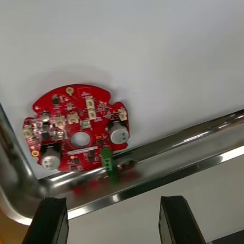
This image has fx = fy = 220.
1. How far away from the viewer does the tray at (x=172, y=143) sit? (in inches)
9 inches
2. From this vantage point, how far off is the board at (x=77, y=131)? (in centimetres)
20 centimetres
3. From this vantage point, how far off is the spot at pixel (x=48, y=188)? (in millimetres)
214 millimetres
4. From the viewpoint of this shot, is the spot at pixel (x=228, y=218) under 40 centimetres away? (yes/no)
yes
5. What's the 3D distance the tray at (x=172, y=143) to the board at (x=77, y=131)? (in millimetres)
96 millimetres
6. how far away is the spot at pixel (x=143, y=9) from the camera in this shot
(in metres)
0.18 metres
